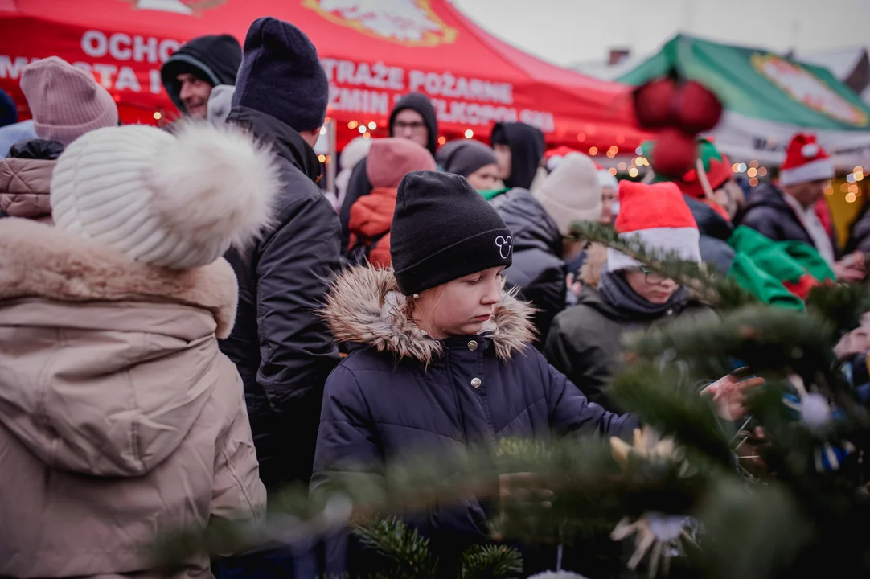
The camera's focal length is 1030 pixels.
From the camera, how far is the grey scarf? It's about 2.5 metres away.
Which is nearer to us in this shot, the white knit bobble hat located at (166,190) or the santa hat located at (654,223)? Going with the white knit bobble hat.
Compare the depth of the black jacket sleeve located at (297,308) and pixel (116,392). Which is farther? The black jacket sleeve located at (297,308) is further.
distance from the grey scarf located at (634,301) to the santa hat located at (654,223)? They're about 0.2 metres apart.
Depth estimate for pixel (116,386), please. Depth: 1.7 metres.
